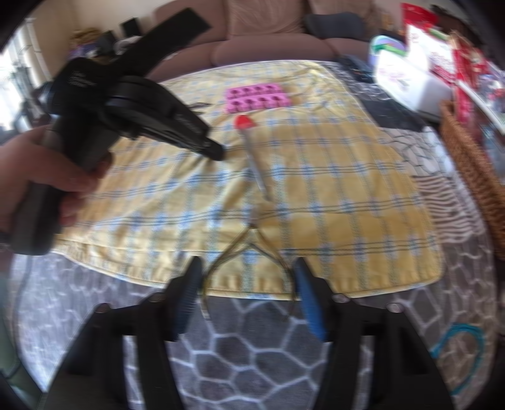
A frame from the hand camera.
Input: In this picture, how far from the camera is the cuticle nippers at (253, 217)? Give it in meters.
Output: 0.161 m
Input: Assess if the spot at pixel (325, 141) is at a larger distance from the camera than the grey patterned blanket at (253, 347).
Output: yes
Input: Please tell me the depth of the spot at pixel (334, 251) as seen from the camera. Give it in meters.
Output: 0.136 m
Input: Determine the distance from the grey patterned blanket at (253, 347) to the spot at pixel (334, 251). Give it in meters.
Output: 0.093 m
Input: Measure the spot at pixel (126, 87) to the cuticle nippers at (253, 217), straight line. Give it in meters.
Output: 0.134 m
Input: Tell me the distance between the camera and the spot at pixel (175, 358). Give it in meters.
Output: 0.106 m
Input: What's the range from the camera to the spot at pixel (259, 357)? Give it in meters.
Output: 0.104 m
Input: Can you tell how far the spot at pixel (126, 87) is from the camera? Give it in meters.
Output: 0.076 m
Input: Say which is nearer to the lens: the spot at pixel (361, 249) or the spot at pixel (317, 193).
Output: the spot at pixel (361, 249)
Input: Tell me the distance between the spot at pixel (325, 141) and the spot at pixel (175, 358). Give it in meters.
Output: 0.263 m
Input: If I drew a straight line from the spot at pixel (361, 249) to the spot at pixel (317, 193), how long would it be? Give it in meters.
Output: 0.064 m
